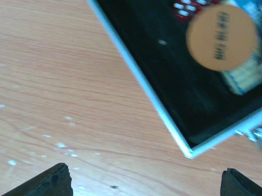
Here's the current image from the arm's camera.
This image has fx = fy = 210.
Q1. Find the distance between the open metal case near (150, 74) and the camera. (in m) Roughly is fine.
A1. 0.16

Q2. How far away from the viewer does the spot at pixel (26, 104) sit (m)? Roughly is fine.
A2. 0.21

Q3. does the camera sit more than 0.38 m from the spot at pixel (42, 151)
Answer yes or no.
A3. no

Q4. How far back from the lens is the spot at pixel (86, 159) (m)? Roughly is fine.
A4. 0.20

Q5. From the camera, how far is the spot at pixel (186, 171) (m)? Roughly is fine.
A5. 0.18

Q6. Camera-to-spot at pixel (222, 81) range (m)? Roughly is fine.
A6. 0.16

